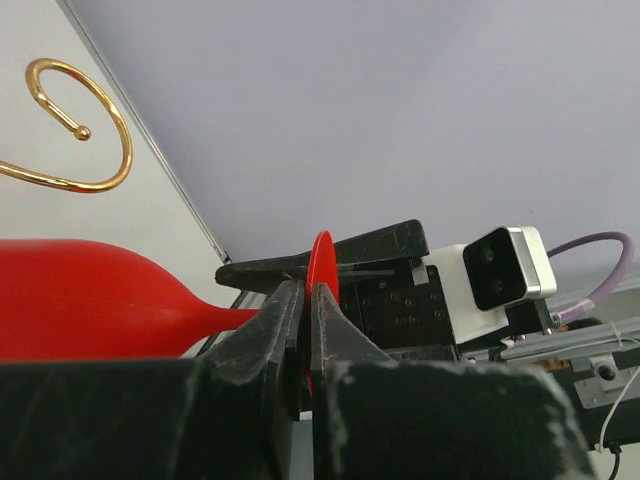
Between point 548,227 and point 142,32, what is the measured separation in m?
0.789

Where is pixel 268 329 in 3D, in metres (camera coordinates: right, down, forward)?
(-0.013, 0.021, 0.094)

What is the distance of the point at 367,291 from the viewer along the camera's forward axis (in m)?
0.245

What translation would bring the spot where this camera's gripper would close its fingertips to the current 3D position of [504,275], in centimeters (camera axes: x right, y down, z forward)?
(10.5, 0.1, 6.8)

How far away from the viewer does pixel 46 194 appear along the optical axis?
0.475 m

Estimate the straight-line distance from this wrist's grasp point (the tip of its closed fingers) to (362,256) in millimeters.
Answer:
81

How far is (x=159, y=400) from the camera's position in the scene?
32 millimetres

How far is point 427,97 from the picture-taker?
0.635m

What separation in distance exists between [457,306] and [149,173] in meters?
0.569

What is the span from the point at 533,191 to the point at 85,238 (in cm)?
71.2

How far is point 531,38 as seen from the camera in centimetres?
57.8

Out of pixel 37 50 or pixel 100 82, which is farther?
pixel 100 82

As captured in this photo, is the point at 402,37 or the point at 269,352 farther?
the point at 402,37

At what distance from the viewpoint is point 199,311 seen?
0.169m

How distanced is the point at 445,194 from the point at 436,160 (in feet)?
0.220

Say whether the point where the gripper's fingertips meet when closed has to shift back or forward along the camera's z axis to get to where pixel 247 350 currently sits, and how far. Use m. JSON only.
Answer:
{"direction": "back", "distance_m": 0.068}

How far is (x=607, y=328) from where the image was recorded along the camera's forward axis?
666 millimetres

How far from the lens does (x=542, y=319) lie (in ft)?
0.687

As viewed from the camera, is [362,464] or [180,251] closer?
[362,464]

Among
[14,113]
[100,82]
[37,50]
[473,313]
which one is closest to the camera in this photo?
[473,313]

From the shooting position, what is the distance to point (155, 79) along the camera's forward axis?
67.6 cm

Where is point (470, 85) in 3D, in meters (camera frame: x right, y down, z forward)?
(0.233, -0.252, 0.619)

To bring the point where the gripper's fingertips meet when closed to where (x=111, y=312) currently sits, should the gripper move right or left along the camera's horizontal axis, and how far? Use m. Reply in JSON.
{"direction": "left", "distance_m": 0.080}

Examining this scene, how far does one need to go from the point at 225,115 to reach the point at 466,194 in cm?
45.3

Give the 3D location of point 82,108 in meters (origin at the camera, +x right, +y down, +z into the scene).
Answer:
(-0.351, -0.197, 0.562)

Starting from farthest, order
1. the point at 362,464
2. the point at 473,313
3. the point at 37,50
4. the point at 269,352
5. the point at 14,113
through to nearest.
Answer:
the point at 37,50 → the point at 14,113 → the point at 473,313 → the point at 269,352 → the point at 362,464

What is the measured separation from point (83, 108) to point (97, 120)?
0.94 inches
